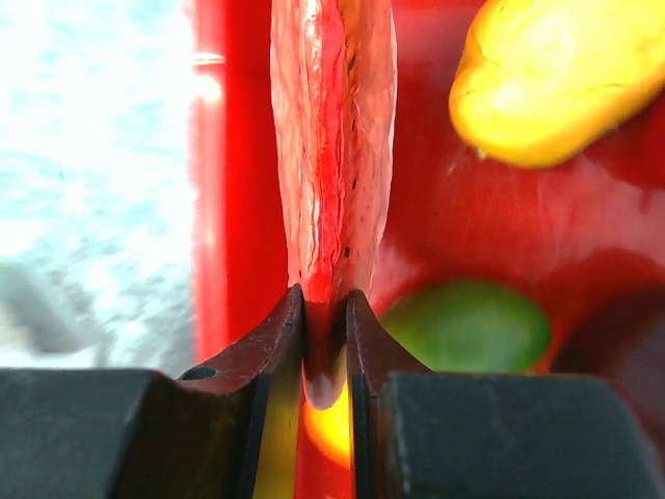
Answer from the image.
Input: Work out how far the red pepper @ (333,135) is from the camera's viewpoint.
[A] 71 millimeters
[B] 106 millimeters
Output: [B] 106 millimeters
Input: distance the red pepper @ (333,135) and point (187,334)
[A] 101 millimeters
[B] 70 millimeters
[C] 146 millimeters
[D] 211 millimeters
Output: [D] 211 millimeters
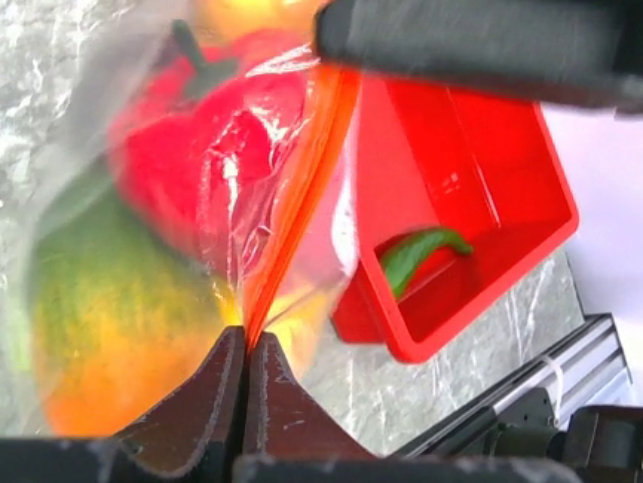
Input: Work out how far point (438,329) is from the camera's viewpoint.
[A] 940 millimeters
[B] 1415 millimeters
[C] 415 millimeters
[D] 625 millimeters
Output: [C] 415 millimeters
Input: distance the zipper @ (309,182) and point (487,55)
[A] 81 millimeters
[B] 53 millimeters
[C] 123 millimeters
Output: [B] 53 millimeters
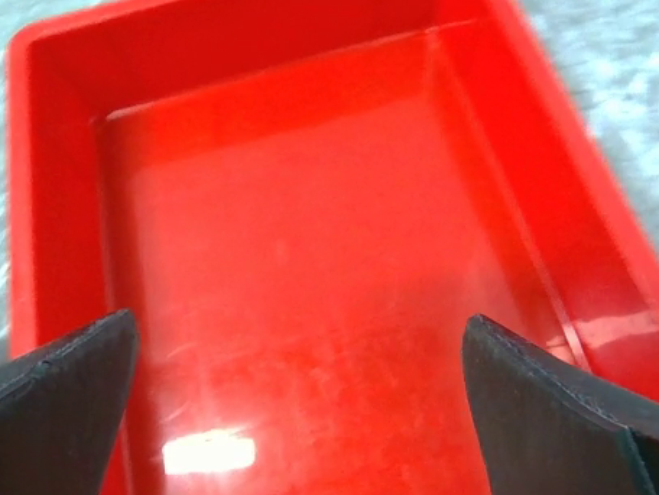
Input: Work out how far point (181,102) is from the camera's viewpoint.
[A] 1170 millimeters
[B] 400 millimeters
[C] 818 millimeters
[D] 572 millimeters
Output: [B] 400 millimeters
Input: distance point (181,102) and point (395,109)
[A] 74 millimeters
[B] 150 millimeters
[C] 303 millimeters
Output: [B] 150 millimeters
